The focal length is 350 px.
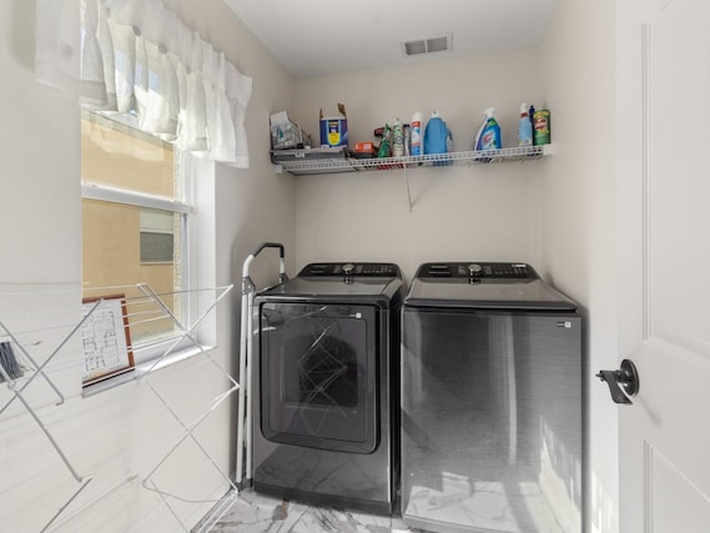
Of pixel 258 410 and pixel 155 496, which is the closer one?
pixel 155 496

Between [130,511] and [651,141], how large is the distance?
6.46ft

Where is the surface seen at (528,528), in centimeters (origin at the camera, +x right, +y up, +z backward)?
(73, -110, -146)

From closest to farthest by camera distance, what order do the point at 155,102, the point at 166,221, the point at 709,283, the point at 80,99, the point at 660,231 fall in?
the point at 709,283
the point at 660,231
the point at 80,99
the point at 155,102
the point at 166,221

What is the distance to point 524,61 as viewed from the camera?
2298 mm

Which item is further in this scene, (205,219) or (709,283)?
(205,219)

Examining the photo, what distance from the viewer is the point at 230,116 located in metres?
1.72

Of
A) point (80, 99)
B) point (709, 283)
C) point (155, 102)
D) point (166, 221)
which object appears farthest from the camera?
point (166, 221)

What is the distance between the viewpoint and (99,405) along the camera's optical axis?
3.90 feet

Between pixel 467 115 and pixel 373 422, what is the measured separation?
203cm

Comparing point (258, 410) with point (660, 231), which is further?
point (258, 410)

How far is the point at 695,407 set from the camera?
2.04ft

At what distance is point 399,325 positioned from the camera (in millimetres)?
1785

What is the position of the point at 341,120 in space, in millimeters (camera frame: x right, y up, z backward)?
(-88, 952, -2291)

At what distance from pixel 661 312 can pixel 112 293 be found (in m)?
1.71

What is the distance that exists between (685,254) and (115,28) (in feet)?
5.77

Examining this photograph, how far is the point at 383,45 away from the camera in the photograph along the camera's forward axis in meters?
2.24

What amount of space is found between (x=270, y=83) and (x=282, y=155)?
511 mm

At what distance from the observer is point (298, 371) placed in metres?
1.75

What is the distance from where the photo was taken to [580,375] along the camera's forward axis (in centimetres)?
141

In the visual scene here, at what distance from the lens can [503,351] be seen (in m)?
1.46

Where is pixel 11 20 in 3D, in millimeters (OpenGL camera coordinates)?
(-918, 658, -952)

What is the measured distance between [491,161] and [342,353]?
1568mm
